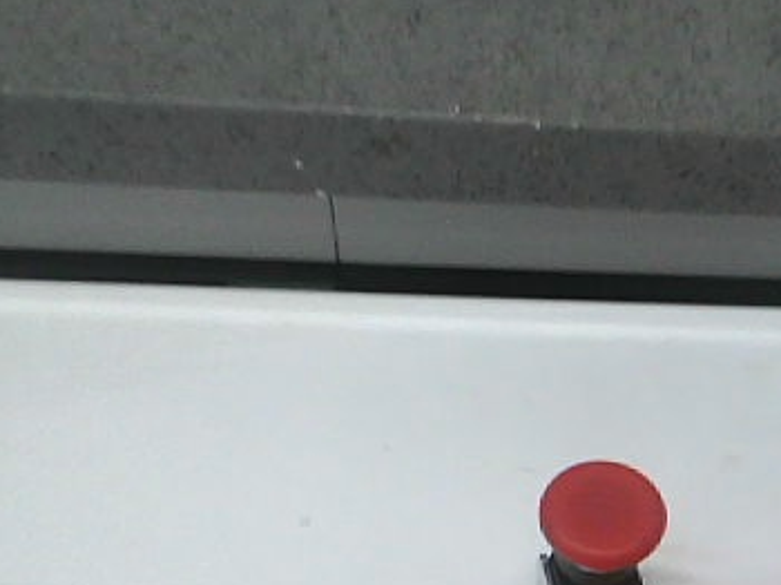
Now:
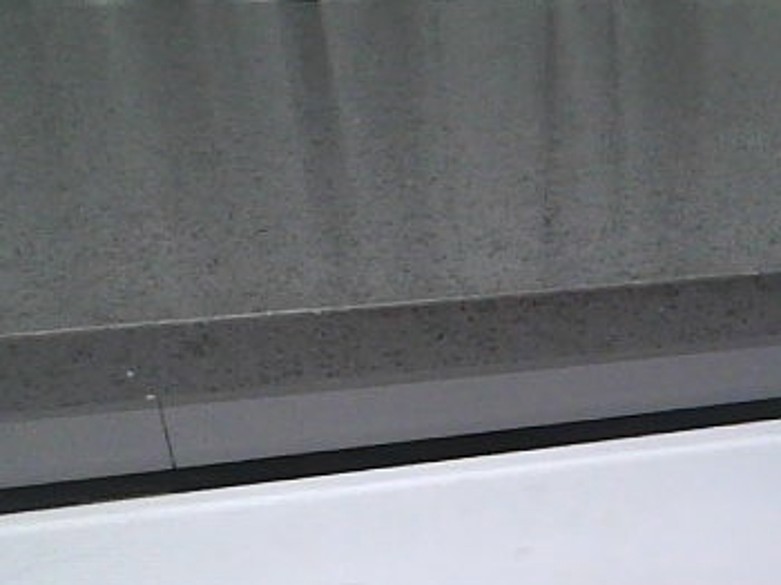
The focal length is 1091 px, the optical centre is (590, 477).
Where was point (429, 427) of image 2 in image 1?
[642, 265]
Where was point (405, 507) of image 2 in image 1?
[599, 371]
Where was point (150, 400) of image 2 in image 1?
[319, 196]
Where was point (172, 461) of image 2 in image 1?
[336, 256]
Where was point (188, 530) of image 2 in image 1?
[348, 354]
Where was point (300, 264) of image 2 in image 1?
[522, 34]
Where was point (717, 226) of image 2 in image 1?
out of view
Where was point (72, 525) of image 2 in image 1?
[219, 321]
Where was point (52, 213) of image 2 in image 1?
out of view
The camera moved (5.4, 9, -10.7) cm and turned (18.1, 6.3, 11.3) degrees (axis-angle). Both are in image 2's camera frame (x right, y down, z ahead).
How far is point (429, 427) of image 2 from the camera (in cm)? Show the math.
Match in image 1: (642, 265)
Lens distortion: small
With the camera's turn undone = (642, 265) rotated by (-18.1, -6.3, -11.3) degrees = (514, 617)
Shift in y = 617 - 427 = 190 px
Pixels from centre = 617 - 477 = 140 px
Depth = (focal length * move down - pixels from centre * move ahead) / shift = (1091 * 9 - 140 * (-10.7)) / 190 = (9819 - (-1498)) / 190 = 11317 / 190 = 59.6 cm
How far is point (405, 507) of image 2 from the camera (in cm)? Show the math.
Match in image 1: (599, 371)
Lens distortion: small
With the camera's turn undone = (599, 371) rotated by (-18.1, -6.3, -11.3) degrees = (491, 731)
Shift in y = 731 - 507 = 224 px
Pixels from centre = 731 - 477 = 254 px
Depth = (focal length * move down - pixels from centre * move ahead) / shift = (1091 * 9 - 254 * (-10.7)) / 224 = (9819 - (-2717.8)) / 224 = 12536.8 / 224 = 56.0 cm
